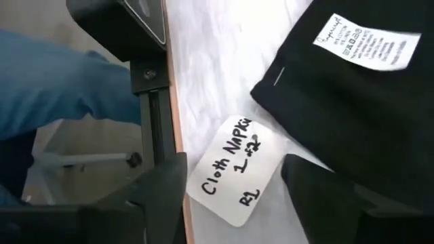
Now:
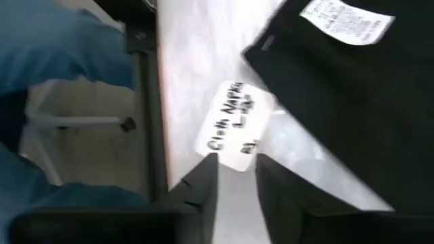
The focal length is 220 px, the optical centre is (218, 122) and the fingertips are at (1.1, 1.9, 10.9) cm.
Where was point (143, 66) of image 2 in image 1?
[152, 107]
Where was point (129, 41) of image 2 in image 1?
[137, 82]
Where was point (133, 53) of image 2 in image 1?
[141, 94]
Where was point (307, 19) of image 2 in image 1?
[322, 47]
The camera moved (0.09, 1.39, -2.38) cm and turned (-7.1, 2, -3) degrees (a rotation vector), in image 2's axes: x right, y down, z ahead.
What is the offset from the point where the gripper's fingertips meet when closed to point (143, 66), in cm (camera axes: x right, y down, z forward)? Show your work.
Same point in image 1: (152, 107)
Lens distortion: small
Without the rotation = (152, 107) rotated by (7.1, -2, 3) degrees = (144, 75)
Parallax in y = 75 - 66 = 9 px, too small to triangulate
Estimated depth ≈ 15.3 cm
Right of the camera = (x - centre x) · depth / focal length = (143 - 218) · 15.3 / 220 = -5.2 cm
Down from the camera = (y - centre y) · depth / focal length = (66 - 122) · 15.3 / 220 = -3.9 cm
From the fingertips = (right, down, depth) - fingertips = (-5.2, -3.9, 15.3) - (1.1, 1.9, 10.9) = (-6.3, -5.8, 4.4) cm
Is that point where the fingertips would close? no
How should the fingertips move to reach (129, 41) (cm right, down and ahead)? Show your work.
Same point in image 1: (137, 82)
Lens distortion: small
Without the rotation = (137, 82) rotated by (7.1, -2, 3) degrees = (128, 48)
Parallax in y = 48 - 41 = 7 px, too small to triangulate
Estimated depth ≈ 15.0 cm
Right of the camera = (x - centre x) · depth / focal length = (129 - 218) · 15.0 / 220 = -6.1 cm
Down from the camera = (y - centre y) · depth / focal length = (41 - 122) · 15.0 / 220 = -5.5 cm
From the fingertips = (right, down, depth) - fingertips = (-6.1, -5.5, 15.0) - (1.1, 1.9, 10.9) = (-7.2, -7.4, 4.1) cm
Is that point where the fingertips would close? no
